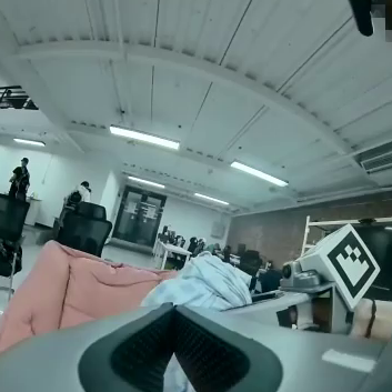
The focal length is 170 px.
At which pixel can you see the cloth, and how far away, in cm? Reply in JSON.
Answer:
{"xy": [201, 281], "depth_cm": 15.6}

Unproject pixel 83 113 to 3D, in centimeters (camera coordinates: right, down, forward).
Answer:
(-220.6, -177.7, 289.8)

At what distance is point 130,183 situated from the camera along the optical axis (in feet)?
15.68

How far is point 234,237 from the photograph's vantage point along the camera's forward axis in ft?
18.38

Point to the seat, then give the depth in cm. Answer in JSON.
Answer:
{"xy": [68, 287], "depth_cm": 47.1}

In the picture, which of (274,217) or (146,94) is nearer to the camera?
(146,94)

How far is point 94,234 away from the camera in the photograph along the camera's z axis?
1571mm

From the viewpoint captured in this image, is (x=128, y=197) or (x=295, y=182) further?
(x=128, y=197)

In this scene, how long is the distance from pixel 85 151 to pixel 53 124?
59.60 inches

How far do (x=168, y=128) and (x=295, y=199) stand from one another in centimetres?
363.3

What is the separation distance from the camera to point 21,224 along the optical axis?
1113 millimetres

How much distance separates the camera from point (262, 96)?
1820 millimetres

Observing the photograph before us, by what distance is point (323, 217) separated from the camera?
3.45 metres

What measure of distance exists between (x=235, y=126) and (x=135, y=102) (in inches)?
66.10

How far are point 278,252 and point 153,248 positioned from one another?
3.50m

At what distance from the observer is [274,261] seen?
13.629ft

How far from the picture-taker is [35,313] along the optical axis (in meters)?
0.30

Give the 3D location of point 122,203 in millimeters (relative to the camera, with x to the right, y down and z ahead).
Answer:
(-2127, 186, 4608)

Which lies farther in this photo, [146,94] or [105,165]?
[105,165]
